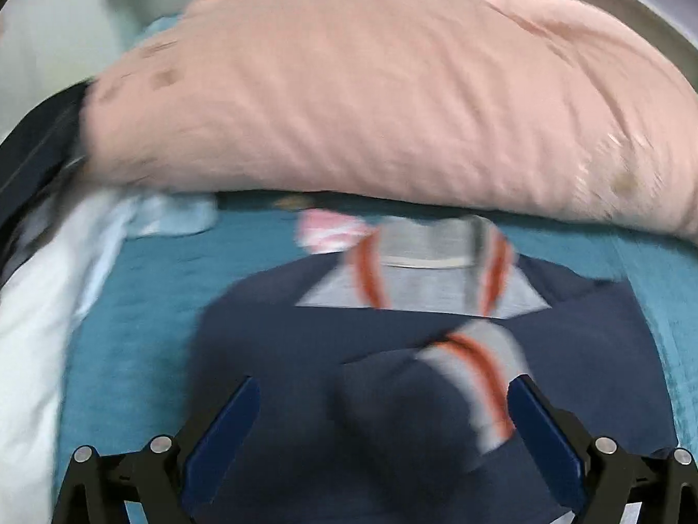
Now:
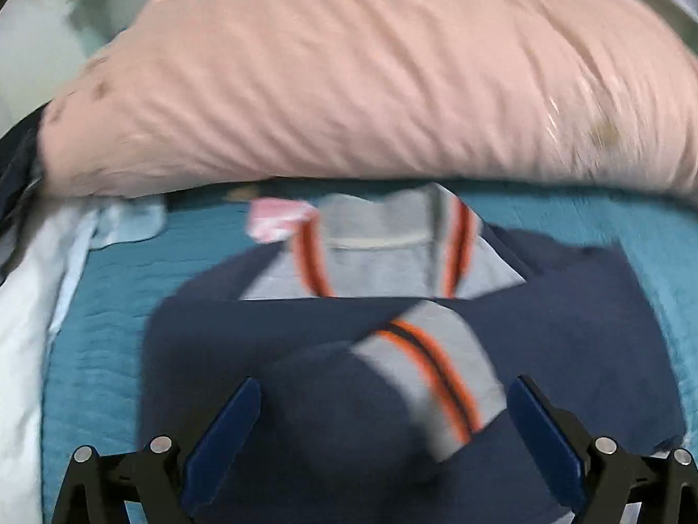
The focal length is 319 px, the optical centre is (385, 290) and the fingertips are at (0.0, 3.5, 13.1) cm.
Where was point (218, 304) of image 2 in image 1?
[277, 307]
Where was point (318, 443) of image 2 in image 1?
[382, 438]
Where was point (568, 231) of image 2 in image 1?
[584, 265]
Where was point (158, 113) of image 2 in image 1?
[228, 111]
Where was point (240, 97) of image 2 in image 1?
[315, 111]
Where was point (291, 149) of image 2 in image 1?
[357, 169]
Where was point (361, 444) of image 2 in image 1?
[426, 437]
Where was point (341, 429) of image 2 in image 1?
[405, 426]
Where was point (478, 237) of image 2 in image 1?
[512, 266]
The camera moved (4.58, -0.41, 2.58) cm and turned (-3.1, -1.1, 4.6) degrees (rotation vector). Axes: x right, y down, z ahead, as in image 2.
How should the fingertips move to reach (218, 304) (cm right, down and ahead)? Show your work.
Same point in image 1: (277, 307)
Lens distortion: too large to triangulate
Depth by eye ≈ 21.2 cm
Right of the camera ≈ -12.3 cm
Down from the camera ≈ 1.0 cm
From the fingertips = (right, down, depth) - fingertips = (-12.3, 1.0, 21.2) - (0.0, 3.5, 13.1) = (-12.3, -2.5, 8.1) cm
Is that point where the fingertips would close? no
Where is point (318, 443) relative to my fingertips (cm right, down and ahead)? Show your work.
Same point in image 1: (382, 438)
Lens distortion: too large to triangulate
Depth by eye ≈ 14.4 cm
Right of the camera ≈ -3.3 cm
Down from the camera ≈ 7.6 cm
From the fingertips = (right, down, depth) - fingertips = (-3.3, 7.6, 14.4) - (0.0, 3.5, 13.1) = (-3.3, 4.1, 1.3) cm
Is that point where the fingertips would close? no
